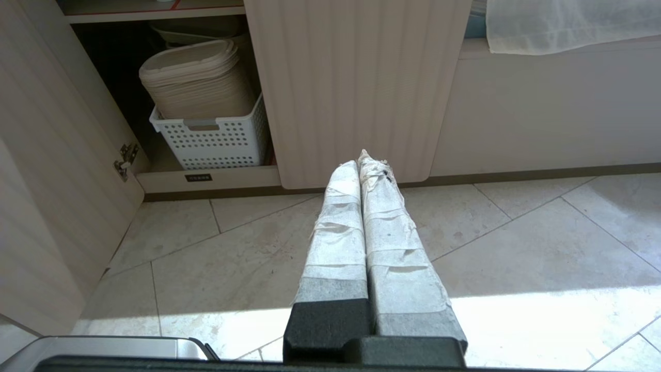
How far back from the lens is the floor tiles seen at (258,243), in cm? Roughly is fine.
about 88 cm

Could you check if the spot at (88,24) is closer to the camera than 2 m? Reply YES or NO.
YES

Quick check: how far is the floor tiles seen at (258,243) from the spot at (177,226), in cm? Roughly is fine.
about 24 cm

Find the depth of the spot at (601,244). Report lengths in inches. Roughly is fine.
about 33 in

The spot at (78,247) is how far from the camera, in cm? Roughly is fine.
about 71 cm

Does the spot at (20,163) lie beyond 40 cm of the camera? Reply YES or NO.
YES

